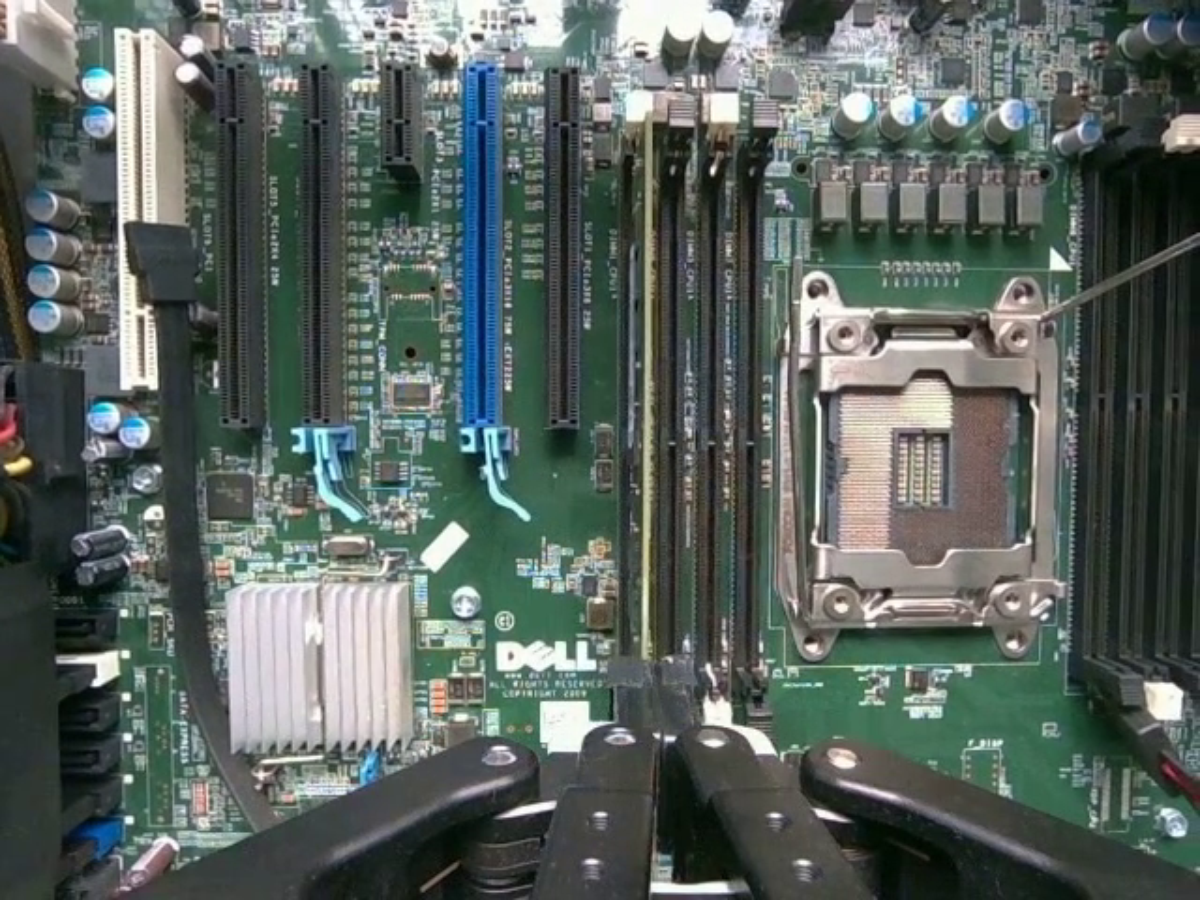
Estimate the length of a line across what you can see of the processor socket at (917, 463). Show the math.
Real span ≈ 8.4 cm
Edge pixels: (915, 310), (920, 627)
Span in pixels = sqrt((920 - 915)^2 + (627 - 310)^2) = 317 px
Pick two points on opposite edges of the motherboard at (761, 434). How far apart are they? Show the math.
Real span ≈ 28.9 cm
Edge pixels: (87, 434), (1185, 434)
Span in pixels = 1185 - 87 = 1098 px
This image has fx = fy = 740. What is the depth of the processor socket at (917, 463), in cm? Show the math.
Distance = focal length * real span / span in pixels = 740 * 8.4 / 317 = 19.6 cm
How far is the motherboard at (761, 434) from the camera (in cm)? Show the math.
Distance = focal length * real span / span in pixels = 740 * 28.9 / 1098 = 19.5 cm
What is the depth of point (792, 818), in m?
0.082
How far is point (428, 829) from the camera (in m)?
0.085
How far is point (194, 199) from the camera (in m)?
0.189
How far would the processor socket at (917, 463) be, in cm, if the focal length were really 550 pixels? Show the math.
Distance = focal length * real span / span in pixels = 550 * 8.4 / 317 = 14.6 cm
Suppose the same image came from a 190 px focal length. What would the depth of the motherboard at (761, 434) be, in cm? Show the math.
Distance = focal length * real span / span in pixels = 190 * 28.9 / 1098 = 5.0 cm
